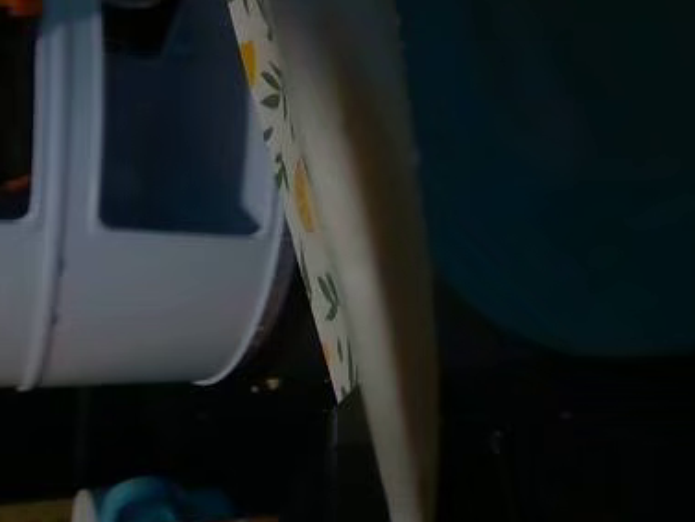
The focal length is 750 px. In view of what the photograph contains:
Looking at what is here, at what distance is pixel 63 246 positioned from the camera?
308mm

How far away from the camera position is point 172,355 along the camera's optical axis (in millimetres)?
358

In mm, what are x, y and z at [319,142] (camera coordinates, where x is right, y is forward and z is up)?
(-2, 60, 9)

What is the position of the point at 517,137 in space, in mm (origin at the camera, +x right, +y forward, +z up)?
(44, 197, 32)

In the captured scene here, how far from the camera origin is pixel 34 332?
31.7 cm

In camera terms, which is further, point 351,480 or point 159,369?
point 159,369

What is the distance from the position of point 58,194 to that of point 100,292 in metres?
0.04

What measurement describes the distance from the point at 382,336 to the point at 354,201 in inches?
0.49

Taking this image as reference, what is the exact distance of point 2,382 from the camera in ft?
1.09

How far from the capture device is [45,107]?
0.30 m

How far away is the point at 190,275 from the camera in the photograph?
33.9cm

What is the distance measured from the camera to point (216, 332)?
0.36 meters

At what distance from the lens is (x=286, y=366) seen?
0.37 m

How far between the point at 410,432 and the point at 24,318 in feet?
0.93

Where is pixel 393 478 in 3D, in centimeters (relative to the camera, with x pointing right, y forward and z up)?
(0.5, 7.2, -2.1)

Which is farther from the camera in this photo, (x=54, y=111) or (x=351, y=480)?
(x=54, y=111)

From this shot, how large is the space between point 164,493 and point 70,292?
0.14 metres

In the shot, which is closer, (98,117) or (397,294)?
(397,294)

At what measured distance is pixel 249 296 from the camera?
0.35 meters

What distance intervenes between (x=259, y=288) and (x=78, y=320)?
8.3 centimetres
